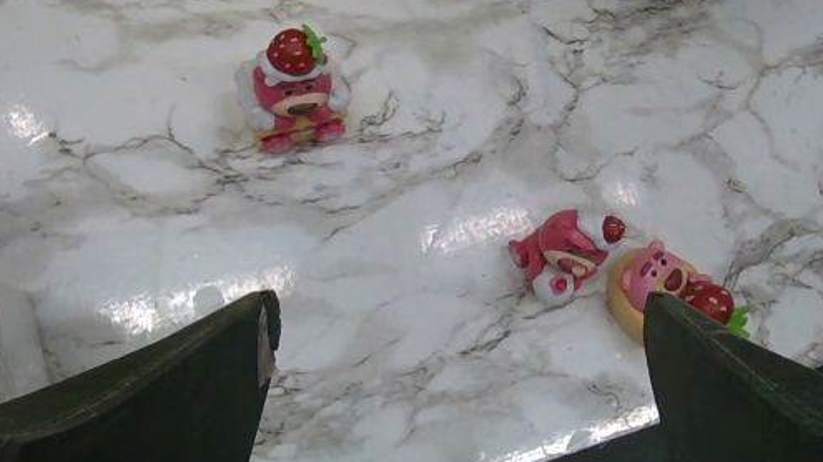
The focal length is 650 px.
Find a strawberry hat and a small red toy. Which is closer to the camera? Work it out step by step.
Strawberry hat: pixel (295, 57), depth ≈ 28.7 cm
Small red toy: pixel (569, 248), depth ≈ 32.4 cm
Comparison: 28.7 < 32.4
Closer: strawberry hat
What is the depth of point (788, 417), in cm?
7.9
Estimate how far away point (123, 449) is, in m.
0.088
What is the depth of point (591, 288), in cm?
37.5
